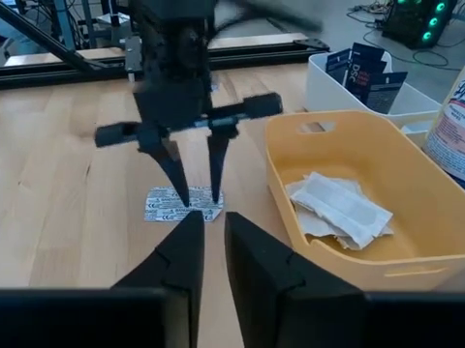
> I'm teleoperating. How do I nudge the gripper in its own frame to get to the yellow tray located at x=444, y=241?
22.4 cm to the right, 10.4 cm down and 14.9 cm forward
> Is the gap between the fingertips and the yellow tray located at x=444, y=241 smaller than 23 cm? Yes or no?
no
